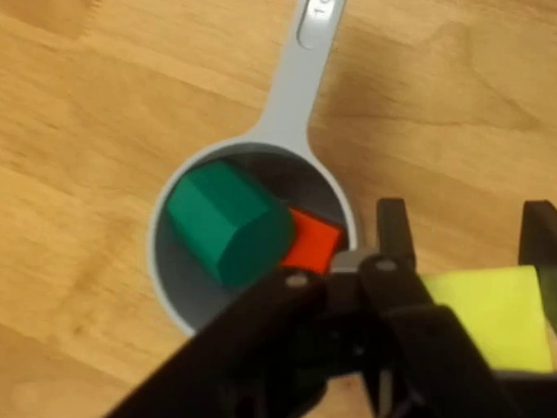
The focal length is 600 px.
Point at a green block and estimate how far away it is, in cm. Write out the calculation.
Location: (233, 224)
Edge pixels: (193, 254), (263, 188)
Apparent size = sqrt((263 - 193)^2 + (254 - 188)^2) = 96 px
Physical size ≈ 3.8 cm
Depth = focal length * physical size / apparent size = 600 * 3.8 / 96 = 23.8 cm
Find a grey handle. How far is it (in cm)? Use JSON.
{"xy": [281, 127], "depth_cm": 23.6}
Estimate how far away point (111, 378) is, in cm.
30.6
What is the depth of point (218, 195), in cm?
23.5
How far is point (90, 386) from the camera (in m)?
0.308
